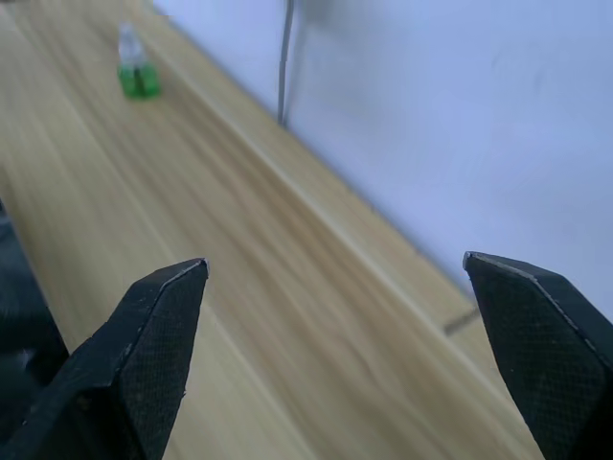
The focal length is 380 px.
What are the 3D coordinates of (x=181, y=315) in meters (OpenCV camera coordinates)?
(-0.028, 0.019, 0.082)

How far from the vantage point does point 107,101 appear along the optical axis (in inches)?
17.73

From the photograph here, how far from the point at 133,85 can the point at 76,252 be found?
0.24 metres

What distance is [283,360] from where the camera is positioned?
0.935 ft

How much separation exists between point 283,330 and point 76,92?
1.297ft

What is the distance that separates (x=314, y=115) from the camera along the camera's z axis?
437 mm

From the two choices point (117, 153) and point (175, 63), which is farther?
point (175, 63)

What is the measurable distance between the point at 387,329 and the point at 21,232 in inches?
13.16

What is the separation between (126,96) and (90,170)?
131 mm

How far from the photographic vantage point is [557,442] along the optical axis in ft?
0.22

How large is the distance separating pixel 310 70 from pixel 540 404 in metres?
0.39

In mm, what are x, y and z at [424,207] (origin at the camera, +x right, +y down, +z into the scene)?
(117, -21, 375)

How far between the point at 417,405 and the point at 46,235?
1.132 ft

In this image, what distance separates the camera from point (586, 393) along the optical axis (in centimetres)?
6.0

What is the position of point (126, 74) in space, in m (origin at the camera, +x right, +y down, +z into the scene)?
(-0.222, -0.188, 0.452)

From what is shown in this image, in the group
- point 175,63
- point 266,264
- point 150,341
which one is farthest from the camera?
point 175,63

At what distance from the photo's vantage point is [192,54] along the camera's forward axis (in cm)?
54.5

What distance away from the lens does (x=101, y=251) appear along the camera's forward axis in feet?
1.07

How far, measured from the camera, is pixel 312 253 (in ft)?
1.15

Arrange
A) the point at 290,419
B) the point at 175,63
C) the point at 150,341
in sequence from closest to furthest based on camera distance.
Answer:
the point at 150,341, the point at 290,419, the point at 175,63

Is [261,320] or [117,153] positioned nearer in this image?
[261,320]

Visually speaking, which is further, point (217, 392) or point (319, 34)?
point (319, 34)

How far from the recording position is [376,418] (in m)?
0.27
